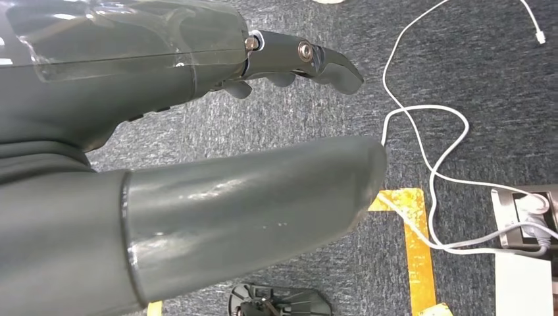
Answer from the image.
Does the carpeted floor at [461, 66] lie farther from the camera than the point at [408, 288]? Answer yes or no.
yes
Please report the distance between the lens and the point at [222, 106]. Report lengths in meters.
1.003 m
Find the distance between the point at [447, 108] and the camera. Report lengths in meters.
0.702 m
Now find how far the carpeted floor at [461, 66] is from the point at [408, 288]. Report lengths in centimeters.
56.6 cm
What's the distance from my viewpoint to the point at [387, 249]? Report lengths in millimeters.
665 mm
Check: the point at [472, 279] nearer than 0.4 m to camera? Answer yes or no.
no
